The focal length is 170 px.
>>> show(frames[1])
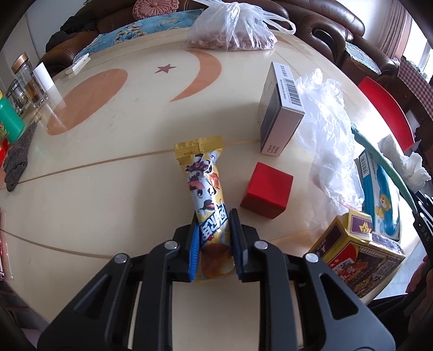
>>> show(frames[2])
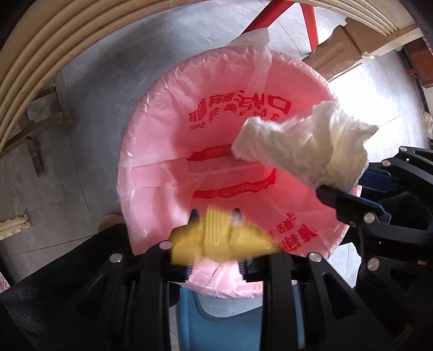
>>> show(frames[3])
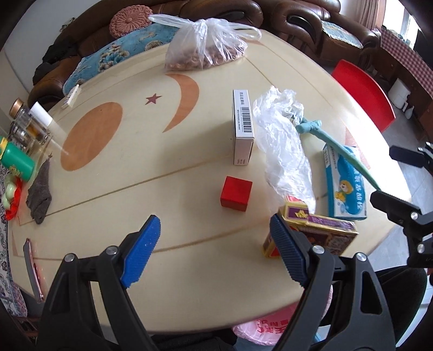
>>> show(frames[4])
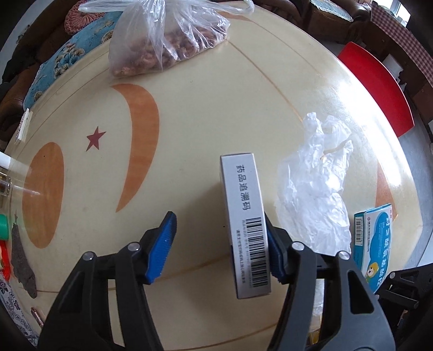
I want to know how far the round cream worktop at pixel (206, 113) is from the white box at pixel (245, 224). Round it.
Straight-line distance, the round cream worktop at pixel (206, 113) to the white box at pixel (245, 224): 13 cm.
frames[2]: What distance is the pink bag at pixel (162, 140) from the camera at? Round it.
The pink bag at pixel (162, 140) has a depth from the camera of 17 cm.
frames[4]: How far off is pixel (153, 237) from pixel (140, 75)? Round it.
Measured in 3D, the distance from pixel (140, 75) to pixel (153, 237) is 23 cm.
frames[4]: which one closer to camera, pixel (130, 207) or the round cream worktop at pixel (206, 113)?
Pixel (130, 207) and the round cream worktop at pixel (206, 113) differ in depth, and the closer of them is pixel (130, 207).
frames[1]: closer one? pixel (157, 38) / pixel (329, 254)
Between pixel (329, 254) and pixel (157, 38), the nearer to the camera turns out to be pixel (329, 254).
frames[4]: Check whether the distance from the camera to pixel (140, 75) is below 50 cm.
Yes.
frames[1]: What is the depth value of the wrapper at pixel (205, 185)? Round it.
Along the camera's viewing axis, the wrapper at pixel (205, 185) is 10 cm out.
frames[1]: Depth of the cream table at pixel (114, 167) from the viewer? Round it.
The distance from the camera to the cream table at pixel (114, 167) comes out to 15 cm.
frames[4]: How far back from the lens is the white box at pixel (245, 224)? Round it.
The depth of the white box at pixel (245, 224) is 8 cm.
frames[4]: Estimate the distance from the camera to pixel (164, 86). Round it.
The camera sees pixel (164, 86) at a depth of 19 cm.
